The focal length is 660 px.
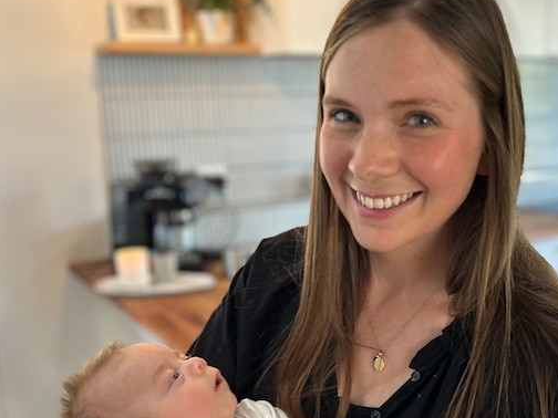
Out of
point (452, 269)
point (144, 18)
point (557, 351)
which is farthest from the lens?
point (144, 18)

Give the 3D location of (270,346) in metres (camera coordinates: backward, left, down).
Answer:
(-1.12, 0.01, 0.23)

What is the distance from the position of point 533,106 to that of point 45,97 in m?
2.62

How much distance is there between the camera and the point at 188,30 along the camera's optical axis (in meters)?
2.77

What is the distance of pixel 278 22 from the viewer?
260cm

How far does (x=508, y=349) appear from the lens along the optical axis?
895mm

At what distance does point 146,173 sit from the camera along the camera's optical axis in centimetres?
259

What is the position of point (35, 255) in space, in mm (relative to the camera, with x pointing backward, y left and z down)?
(-2644, 934, 185)

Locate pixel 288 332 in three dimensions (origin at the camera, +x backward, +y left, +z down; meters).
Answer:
(-1.10, -0.02, 0.21)

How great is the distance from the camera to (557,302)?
0.93 meters

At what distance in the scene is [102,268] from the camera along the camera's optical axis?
262 centimetres

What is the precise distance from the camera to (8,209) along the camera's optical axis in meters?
2.58

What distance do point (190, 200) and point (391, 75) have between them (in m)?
1.73

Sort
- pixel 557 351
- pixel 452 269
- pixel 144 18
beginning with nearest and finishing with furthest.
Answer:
1. pixel 557 351
2. pixel 452 269
3. pixel 144 18

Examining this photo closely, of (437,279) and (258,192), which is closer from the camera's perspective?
(437,279)

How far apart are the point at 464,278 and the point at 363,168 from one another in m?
0.25

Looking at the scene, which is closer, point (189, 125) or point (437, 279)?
point (437, 279)

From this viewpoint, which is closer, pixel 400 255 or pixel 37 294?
pixel 400 255

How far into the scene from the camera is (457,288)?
102cm

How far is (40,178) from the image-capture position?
2606 mm

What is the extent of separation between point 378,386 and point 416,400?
0.08 meters

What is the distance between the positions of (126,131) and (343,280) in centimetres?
182

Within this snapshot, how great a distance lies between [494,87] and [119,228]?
193cm
